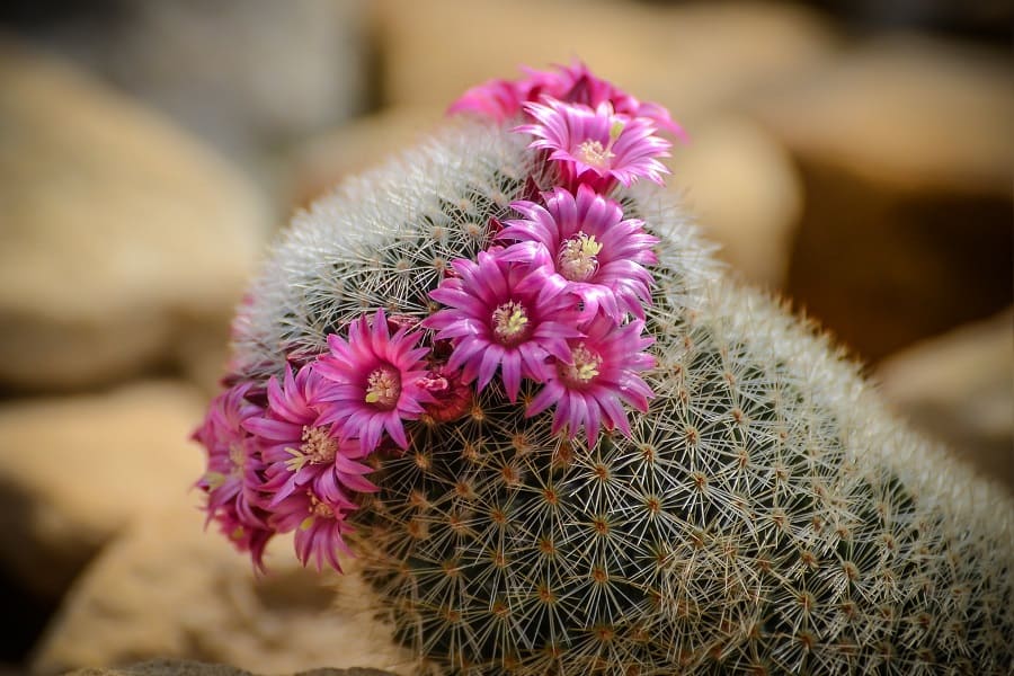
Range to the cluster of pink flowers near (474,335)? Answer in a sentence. The distance from the camera to the cluster of pink flowers near (474,335) comes out to 14.9 centimeters.
